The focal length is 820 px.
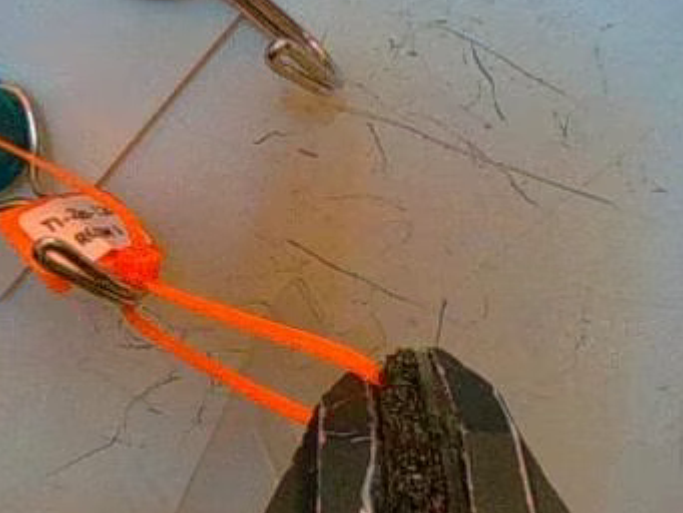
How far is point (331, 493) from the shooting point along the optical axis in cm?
7.9

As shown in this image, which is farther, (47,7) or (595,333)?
(595,333)

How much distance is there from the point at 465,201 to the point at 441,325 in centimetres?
2.2

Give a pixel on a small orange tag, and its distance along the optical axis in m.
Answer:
[87,247], 0.113 m

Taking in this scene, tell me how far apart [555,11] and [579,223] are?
1.34 inches

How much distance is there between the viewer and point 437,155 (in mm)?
126

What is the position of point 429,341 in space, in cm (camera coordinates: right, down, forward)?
(1.5, 1.4, 13.8)

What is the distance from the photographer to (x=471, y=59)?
0.397ft

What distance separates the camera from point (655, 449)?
15.4cm

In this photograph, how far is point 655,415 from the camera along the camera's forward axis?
151 mm

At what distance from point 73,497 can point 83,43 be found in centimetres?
7.8

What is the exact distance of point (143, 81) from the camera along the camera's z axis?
0.376 feet

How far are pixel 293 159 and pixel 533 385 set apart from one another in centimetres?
6.0

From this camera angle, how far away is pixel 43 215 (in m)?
0.113

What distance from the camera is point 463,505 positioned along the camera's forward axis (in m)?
0.076

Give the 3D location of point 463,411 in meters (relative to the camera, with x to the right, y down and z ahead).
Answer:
(0.013, 0.017, 0.087)

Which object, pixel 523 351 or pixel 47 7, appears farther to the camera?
pixel 523 351
